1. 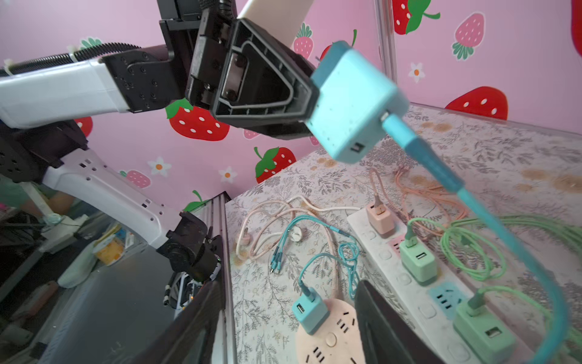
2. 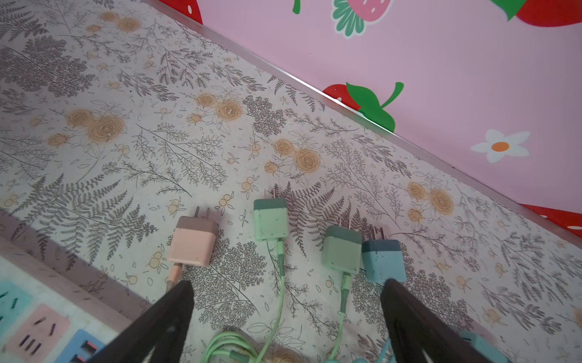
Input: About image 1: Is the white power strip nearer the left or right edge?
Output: right
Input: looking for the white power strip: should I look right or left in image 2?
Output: left
